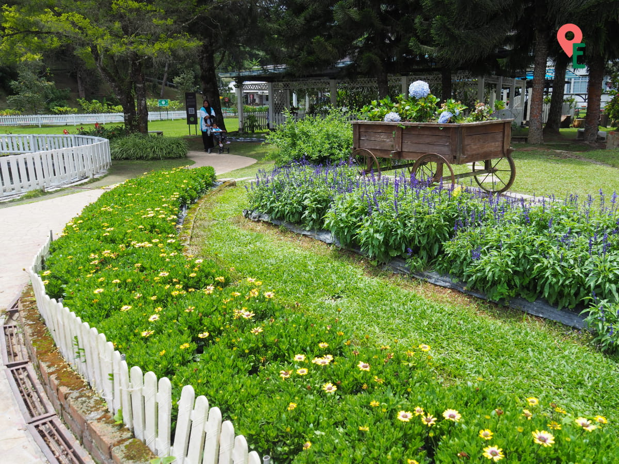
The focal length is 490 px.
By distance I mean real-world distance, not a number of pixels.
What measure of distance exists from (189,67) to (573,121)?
3917 cm

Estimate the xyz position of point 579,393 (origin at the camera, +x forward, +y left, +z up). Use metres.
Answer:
(2.92, -1.60, -0.96)

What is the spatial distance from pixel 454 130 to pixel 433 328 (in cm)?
374

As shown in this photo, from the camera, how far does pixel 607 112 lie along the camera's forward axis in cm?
2300

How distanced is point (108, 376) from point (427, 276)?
296 centimetres

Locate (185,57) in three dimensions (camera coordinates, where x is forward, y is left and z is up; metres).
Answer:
(17.58, 4.42, 6.23)

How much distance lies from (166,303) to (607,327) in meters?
3.14

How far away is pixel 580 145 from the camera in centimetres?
1672

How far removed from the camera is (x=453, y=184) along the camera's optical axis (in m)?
6.63

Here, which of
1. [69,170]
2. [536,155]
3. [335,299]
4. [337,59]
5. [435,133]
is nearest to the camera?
[335,299]

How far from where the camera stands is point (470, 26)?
52.0 feet

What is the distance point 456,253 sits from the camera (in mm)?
4402

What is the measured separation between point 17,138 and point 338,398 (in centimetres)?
2038

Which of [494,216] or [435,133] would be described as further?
[435,133]

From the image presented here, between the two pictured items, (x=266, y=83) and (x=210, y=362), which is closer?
(x=210, y=362)

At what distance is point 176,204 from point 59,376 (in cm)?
442

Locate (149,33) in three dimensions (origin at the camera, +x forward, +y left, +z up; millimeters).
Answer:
(14859, 4828, 5994)

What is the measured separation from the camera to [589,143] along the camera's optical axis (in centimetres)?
1677

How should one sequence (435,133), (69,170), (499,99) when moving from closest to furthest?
1. (435,133)
2. (69,170)
3. (499,99)

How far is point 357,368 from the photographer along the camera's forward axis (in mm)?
2766

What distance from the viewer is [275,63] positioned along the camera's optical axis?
22.2m

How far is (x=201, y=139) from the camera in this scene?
22.3 meters
